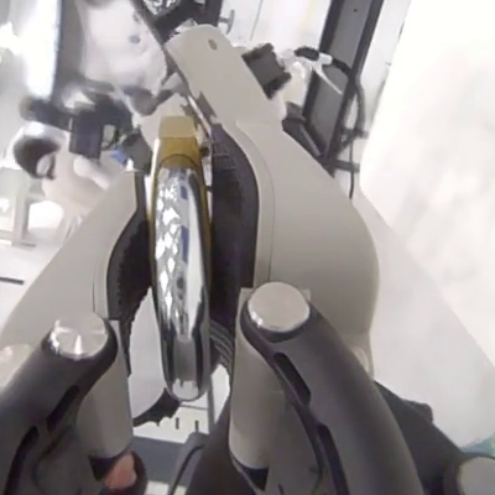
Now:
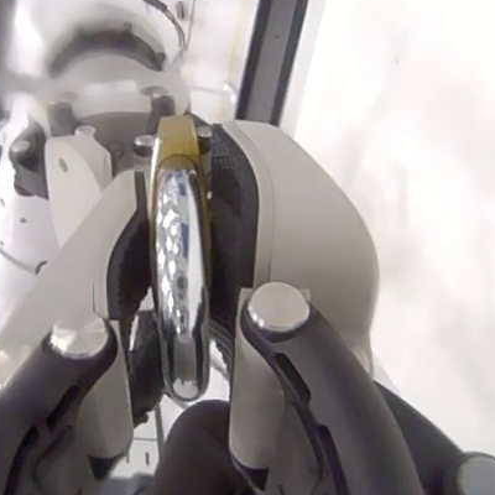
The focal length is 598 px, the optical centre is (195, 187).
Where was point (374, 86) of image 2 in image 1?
[467, 53]
